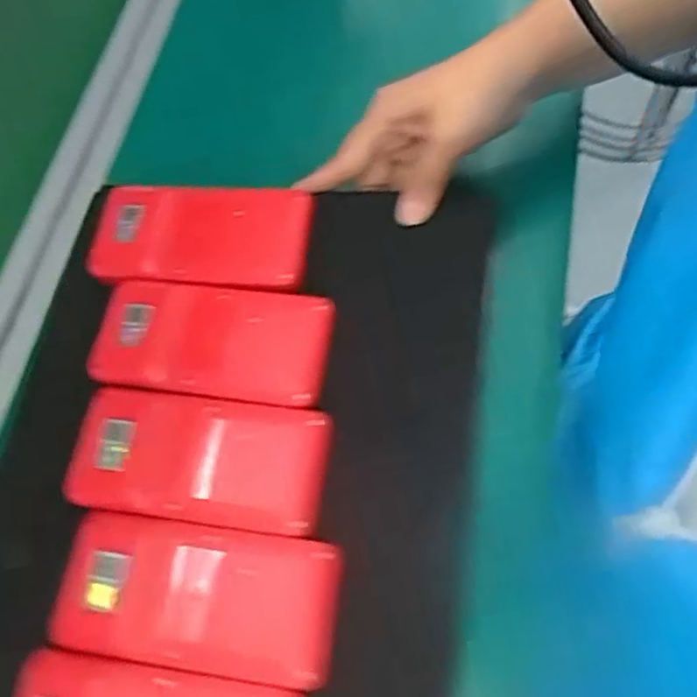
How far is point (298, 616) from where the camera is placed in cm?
30.4

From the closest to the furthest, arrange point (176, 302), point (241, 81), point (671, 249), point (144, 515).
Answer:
1. point (671, 249)
2. point (144, 515)
3. point (176, 302)
4. point (241, 81)

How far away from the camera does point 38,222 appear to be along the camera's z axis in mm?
444

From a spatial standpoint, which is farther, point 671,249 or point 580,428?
point 580,428

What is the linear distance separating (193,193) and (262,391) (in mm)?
132

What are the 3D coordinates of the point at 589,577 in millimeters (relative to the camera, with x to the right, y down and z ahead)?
(124, 118, 351)

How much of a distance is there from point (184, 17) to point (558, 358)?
0.37 metres

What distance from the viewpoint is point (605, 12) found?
37.1 centimetres

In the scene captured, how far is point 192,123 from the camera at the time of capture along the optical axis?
589mm

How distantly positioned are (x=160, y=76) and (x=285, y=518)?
15.34 inches

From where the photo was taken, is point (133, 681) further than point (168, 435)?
No

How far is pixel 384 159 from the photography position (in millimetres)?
399

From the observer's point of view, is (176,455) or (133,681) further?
(176,455)

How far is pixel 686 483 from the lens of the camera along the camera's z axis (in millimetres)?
223

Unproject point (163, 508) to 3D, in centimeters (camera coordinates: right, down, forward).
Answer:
(-8.9, 7.7, 32.8)

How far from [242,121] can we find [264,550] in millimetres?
416

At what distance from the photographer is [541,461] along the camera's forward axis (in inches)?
15.90

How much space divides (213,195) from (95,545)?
202mm

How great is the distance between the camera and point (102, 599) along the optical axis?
11.99 inches

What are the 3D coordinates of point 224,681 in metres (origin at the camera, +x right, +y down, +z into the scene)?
(-0.054, 0.144, 0.296)

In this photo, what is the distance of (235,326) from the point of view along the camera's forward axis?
0.36 meters

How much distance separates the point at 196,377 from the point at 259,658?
0.455 feet

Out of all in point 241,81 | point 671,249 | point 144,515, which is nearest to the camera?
point 671,249
